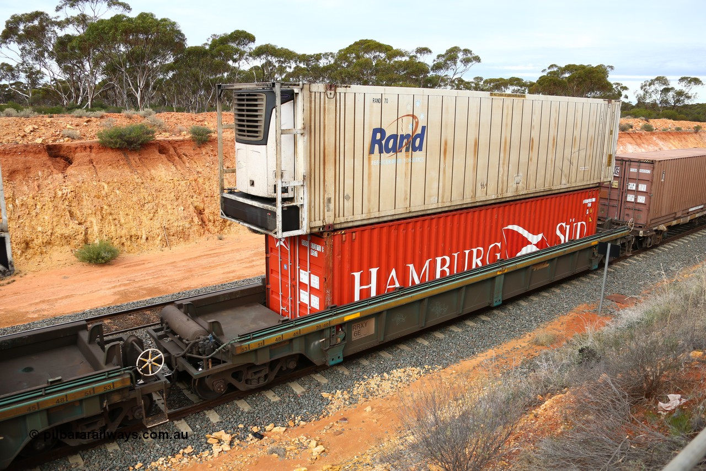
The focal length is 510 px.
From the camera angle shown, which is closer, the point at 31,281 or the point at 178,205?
the point at 31,281

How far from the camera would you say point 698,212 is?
1850 centimetres

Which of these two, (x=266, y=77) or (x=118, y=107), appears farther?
(x=266, y=77)

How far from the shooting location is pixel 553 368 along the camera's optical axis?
7.32 m

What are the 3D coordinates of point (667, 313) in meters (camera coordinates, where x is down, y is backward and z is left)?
(1.35, -8.83, -5.46)

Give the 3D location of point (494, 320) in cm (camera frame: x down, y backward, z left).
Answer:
(179, -1071, -298)

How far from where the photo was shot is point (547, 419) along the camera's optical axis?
5.81m

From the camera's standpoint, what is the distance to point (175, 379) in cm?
790

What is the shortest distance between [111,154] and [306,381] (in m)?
14.6

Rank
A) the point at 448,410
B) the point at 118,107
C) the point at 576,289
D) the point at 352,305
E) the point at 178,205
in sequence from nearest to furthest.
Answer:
the point at 448,410, the point at 352,305, the point at 576,289, the point at 178,205, the point at 118,107

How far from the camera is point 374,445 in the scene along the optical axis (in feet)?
21.4

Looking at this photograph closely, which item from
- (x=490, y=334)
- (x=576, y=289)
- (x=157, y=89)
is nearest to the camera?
(x=490, y=334)

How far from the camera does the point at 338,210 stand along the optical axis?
26.3 feet

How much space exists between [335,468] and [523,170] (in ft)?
24.7

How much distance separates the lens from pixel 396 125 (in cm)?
844

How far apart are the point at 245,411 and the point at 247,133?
4098 millimetres

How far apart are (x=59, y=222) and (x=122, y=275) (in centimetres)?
372

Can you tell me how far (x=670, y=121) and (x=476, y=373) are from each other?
61.8 meters

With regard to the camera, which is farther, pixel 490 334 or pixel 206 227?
pixel 206 227

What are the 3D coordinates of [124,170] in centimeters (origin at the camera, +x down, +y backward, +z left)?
(-238, -1870, 842)

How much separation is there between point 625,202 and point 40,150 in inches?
766

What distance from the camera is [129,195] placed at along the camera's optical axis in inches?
715

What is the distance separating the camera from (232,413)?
285 inches
